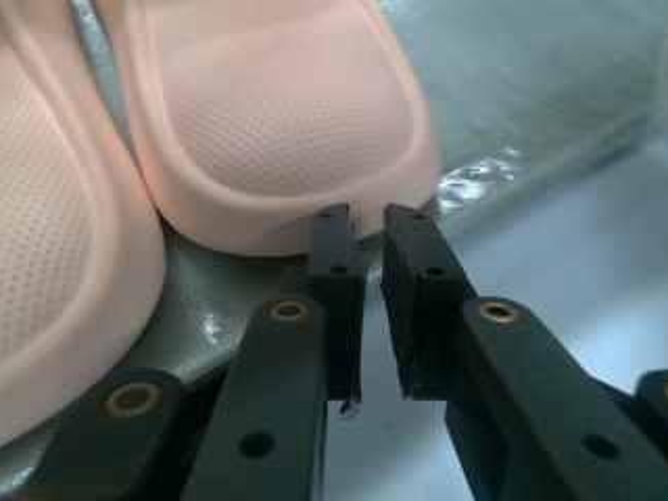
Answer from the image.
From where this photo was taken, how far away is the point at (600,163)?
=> 6.4 inches
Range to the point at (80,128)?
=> 4.7 inches
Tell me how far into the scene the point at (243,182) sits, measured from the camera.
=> 4.4 inches
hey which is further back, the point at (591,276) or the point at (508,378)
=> the point at (591,276)
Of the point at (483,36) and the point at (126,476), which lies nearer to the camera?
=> the point at (126,476)
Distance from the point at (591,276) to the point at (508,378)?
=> 3.7 inches
